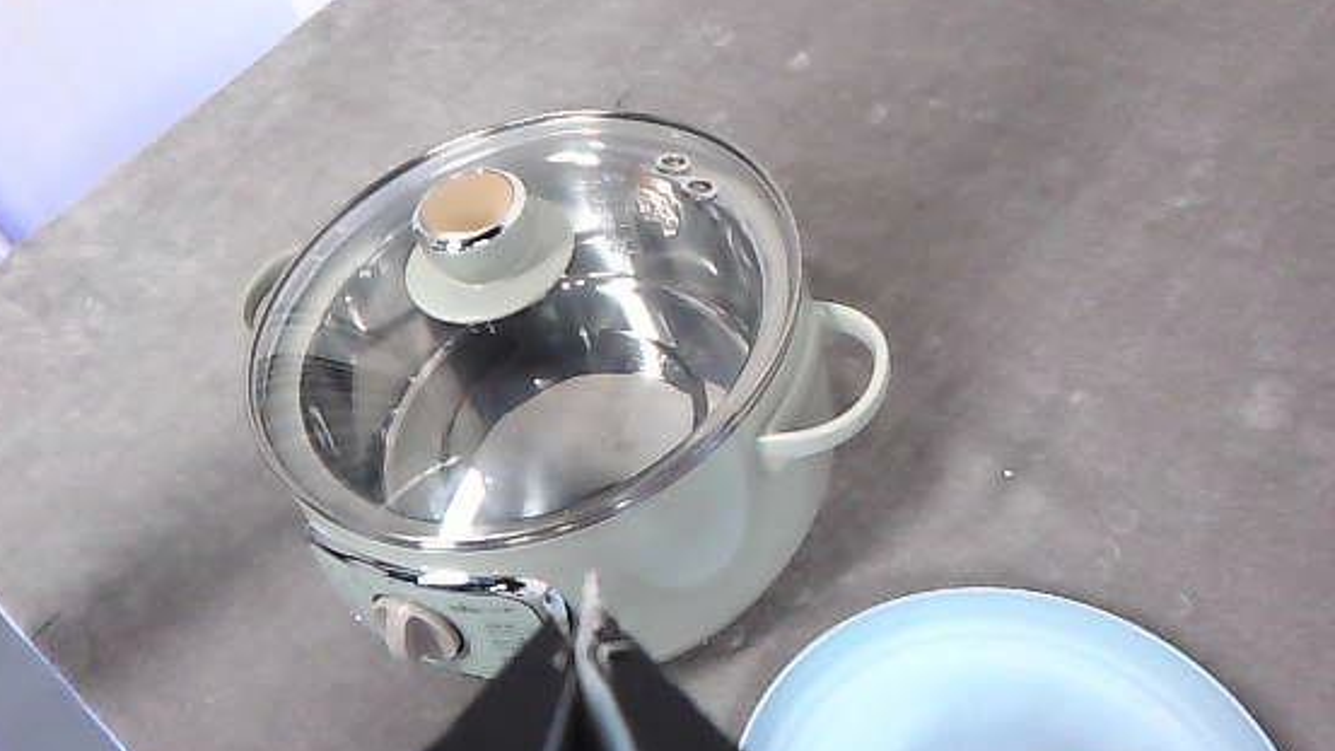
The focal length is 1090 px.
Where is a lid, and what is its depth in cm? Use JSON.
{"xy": [404, 385], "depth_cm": 52.1}
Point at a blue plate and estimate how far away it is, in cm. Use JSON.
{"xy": [945, 696], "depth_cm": 44.4}
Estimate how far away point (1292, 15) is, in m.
0.624
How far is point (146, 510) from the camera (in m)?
0.630
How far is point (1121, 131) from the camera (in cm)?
60.7
